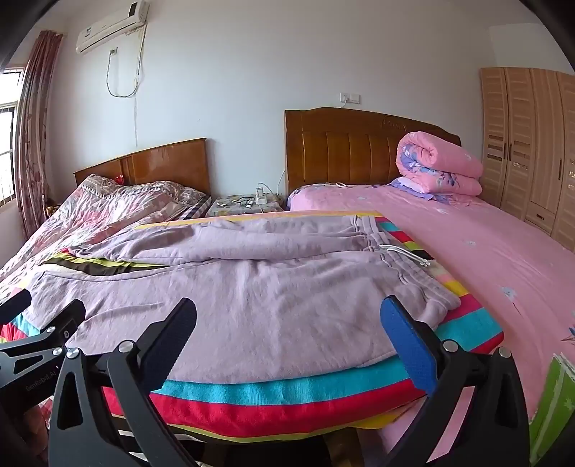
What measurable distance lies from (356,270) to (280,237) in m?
0.162

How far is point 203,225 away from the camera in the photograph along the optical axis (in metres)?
0.555

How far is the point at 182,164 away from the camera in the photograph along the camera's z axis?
155.5 centimetres

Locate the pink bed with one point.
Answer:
(485,258)

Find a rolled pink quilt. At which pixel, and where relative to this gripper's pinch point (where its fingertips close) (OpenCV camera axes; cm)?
(438, 165), offset (98.0, -51.4, 102.5)

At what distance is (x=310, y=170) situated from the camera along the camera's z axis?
1570mm

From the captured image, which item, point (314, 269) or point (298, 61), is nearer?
point (314, 269)

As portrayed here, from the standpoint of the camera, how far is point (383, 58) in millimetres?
1374

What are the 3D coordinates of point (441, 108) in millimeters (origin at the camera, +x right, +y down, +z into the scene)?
(1567, -1331, 1582)

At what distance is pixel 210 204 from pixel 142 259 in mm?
1261

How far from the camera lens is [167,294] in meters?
0.313

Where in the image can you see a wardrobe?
(528, 151)

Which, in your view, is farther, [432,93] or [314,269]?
[432,93]

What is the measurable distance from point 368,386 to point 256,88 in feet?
6.056

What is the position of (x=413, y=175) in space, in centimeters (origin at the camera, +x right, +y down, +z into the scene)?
(88.8, -44.7, 136.7)

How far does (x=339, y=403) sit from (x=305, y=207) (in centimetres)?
104.7

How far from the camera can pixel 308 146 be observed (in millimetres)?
1519

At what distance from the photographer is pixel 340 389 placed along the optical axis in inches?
7.74

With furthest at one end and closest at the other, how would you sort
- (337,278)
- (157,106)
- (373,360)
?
(157,106)
(337,278)
(373,360)

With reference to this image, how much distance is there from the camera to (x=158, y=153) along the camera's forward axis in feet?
4.865
